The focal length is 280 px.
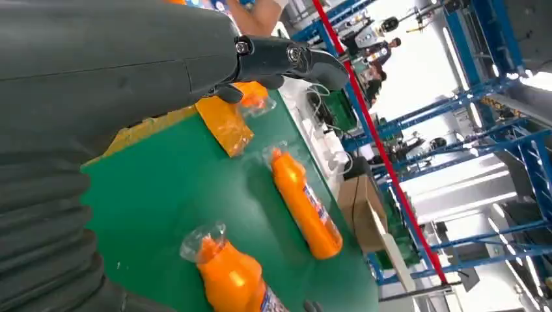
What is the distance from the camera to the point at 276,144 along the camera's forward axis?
74.0 centimetres
